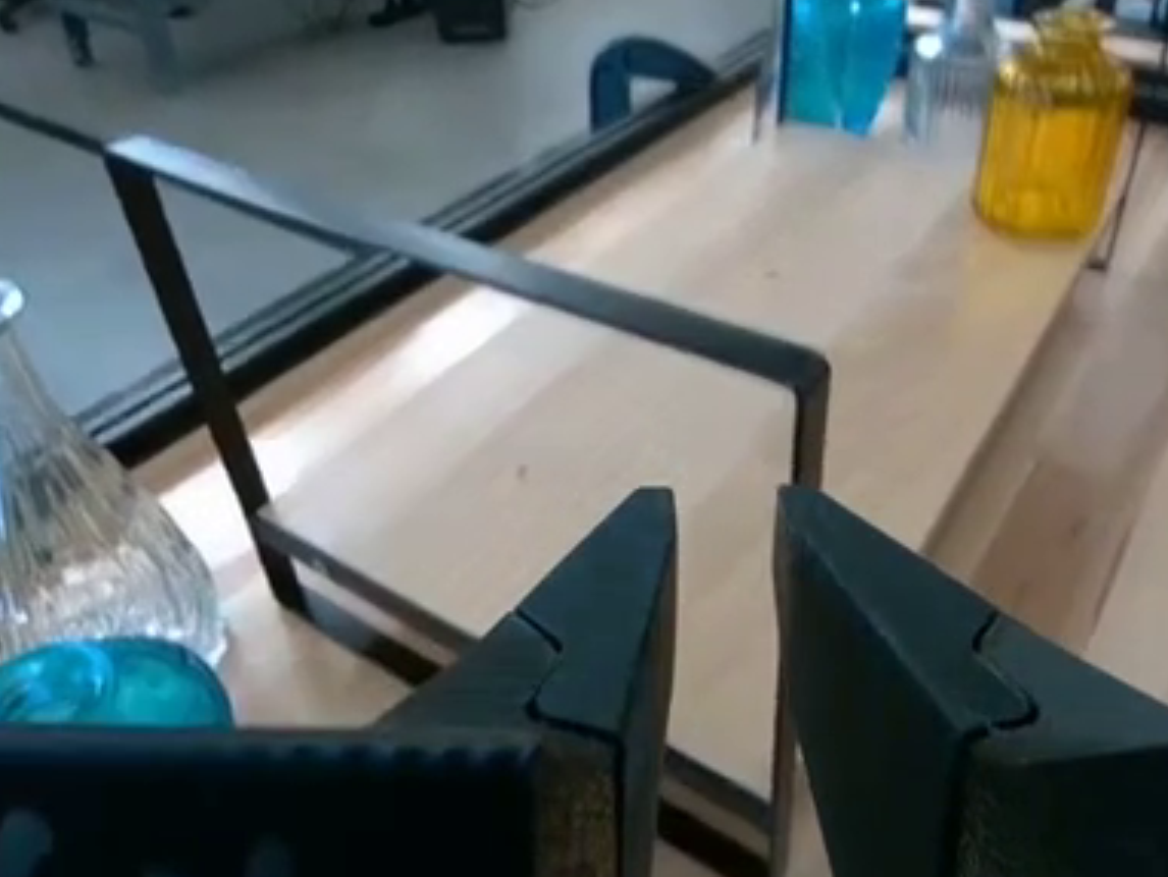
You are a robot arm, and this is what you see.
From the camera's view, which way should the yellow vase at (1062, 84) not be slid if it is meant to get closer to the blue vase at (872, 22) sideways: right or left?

right

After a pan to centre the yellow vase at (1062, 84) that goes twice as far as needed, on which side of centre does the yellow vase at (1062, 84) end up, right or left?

left

